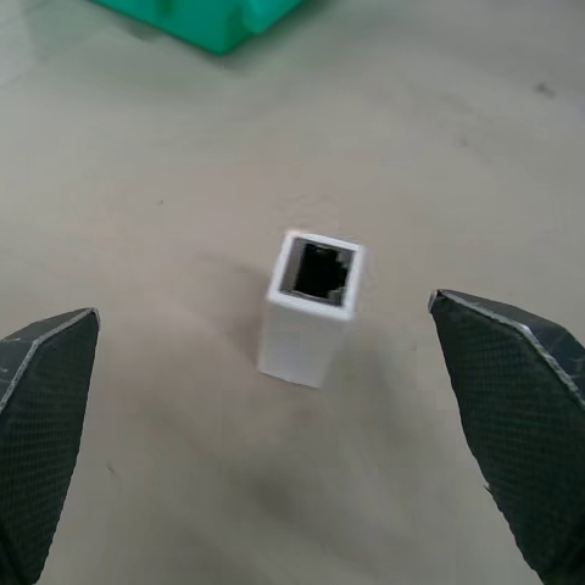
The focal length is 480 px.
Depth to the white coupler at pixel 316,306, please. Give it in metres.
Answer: 0.096 metres
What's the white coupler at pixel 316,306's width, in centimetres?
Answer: 1.7 centimetres
